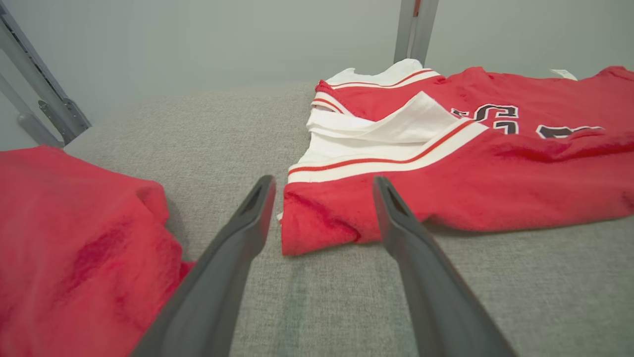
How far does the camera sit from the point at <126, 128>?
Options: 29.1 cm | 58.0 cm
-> 29.1 cm
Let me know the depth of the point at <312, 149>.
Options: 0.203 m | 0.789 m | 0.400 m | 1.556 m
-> 0.203 m
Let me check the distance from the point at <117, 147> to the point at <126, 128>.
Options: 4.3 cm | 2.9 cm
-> 4.3 cm
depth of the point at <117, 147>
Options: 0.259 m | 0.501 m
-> 0.259 m
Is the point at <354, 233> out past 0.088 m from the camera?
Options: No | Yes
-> Yes
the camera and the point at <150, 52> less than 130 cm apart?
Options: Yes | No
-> Yes
